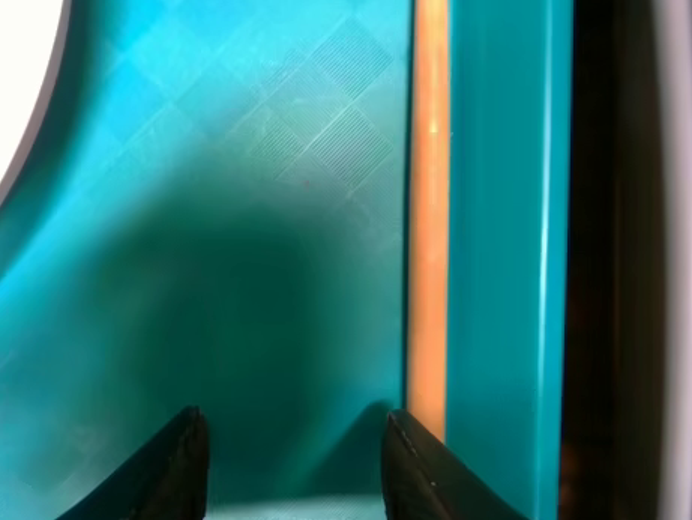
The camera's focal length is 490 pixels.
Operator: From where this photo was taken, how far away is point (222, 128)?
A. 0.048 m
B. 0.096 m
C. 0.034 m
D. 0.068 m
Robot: B
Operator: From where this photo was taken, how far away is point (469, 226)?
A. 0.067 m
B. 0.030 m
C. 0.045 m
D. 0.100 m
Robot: D
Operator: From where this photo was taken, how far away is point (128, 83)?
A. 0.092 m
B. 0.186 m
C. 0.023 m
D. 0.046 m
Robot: A
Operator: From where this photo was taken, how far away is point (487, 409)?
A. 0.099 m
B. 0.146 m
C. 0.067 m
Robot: A
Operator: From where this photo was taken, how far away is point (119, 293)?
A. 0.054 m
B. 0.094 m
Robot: B
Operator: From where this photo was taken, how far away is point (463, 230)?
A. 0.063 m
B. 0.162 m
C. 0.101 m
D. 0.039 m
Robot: C
